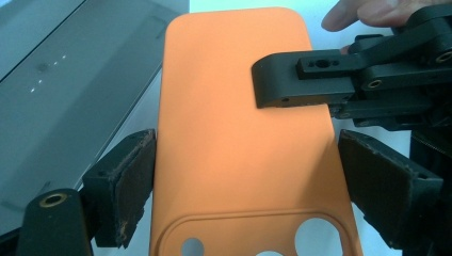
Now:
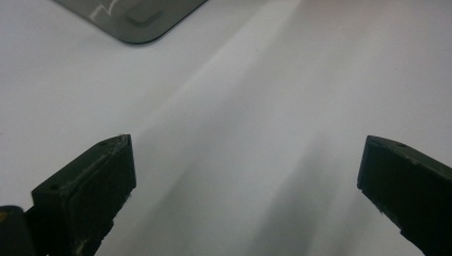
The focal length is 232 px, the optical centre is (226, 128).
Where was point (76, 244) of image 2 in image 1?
on the gripper
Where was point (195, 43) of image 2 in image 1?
hidden
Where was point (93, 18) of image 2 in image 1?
out of view
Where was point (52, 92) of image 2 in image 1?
out of view
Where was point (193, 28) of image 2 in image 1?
hidden
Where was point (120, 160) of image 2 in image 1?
on the gripper
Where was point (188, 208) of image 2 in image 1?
out of view
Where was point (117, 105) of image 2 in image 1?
out of view
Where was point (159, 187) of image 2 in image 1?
out of view
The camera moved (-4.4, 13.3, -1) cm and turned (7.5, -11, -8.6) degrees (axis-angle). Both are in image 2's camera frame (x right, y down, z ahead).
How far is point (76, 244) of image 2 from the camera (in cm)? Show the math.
Match in image 1: it moves with the camera, so can't triangulate
Depth by eye ~ 5.7 cm
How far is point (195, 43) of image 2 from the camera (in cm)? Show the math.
Match in image 1: hidden, so can't triangulate
Depth by eye ~ 16.7 cm
